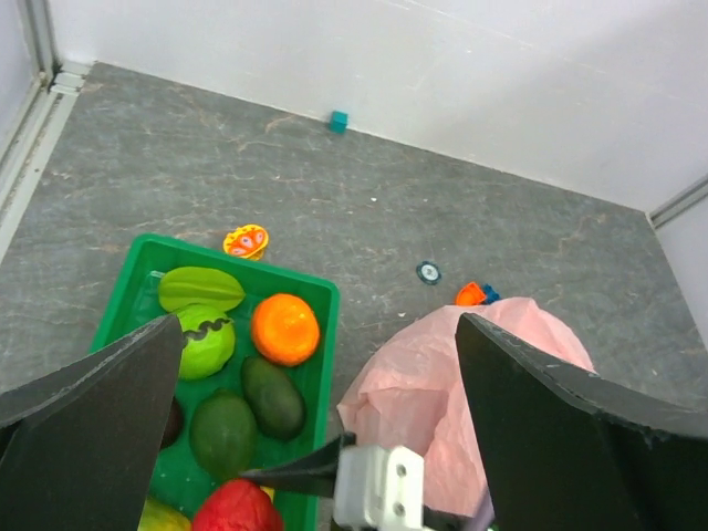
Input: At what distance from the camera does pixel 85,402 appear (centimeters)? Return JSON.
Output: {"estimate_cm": 8.5}
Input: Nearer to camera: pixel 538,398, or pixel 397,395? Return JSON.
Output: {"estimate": "pixel 538,398"}
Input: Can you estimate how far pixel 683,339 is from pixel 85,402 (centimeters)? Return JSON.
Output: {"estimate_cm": 101.3}
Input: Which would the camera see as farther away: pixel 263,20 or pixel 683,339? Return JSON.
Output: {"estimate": "pixel 683,339"}
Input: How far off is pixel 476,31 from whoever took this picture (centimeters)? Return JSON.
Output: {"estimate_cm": 70.6}
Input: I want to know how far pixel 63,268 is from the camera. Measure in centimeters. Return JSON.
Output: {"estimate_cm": 53.5}
